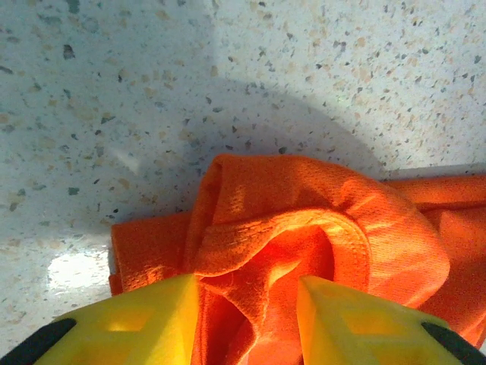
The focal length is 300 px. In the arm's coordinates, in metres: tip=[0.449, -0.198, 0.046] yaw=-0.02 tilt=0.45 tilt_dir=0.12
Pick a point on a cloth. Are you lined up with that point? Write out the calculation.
Cloth: at (272, 220)
Going straight down, the gripper lands at: (246, 290)
Offset right in the image ≈ 0.010 m
Offset up in the image ≈ 0.023 m
Image right, in the arm's axes = (cos(yaw), sin(yaw)) = (cos(-0.02), sin(-0.02)) = (1.000, -0.020)
Image up, in the arm's axes = (-sin(yaw), cos(yaw)) = (0.020, 1.000)
Move = offset right × image right + offset up × image up = 0.010 × (1.000, -0.020) + 0.023 × (0.020, 1.000) = (0.010, 0.023) m
Goal = tip + move = (0.449, -0.198) + (0.010, 0.023) = (0.459, -0.175) m
Length of the move = √(0.010² + 0.023²) = 0.025 m
Lined up (within 0.02 m)? 0.025 ≥ 0.02, so no
